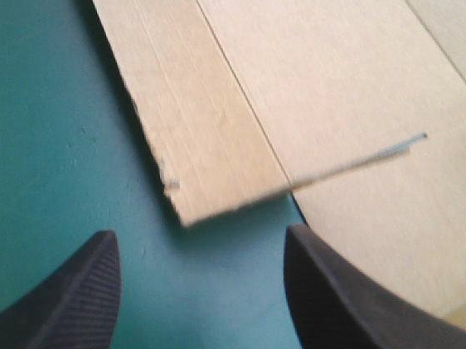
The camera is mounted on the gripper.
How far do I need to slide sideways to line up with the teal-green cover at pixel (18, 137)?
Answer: I'd say 12.0 centimeters to the left.
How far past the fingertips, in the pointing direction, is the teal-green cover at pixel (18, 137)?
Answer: Estimated 16.1 centimeters.
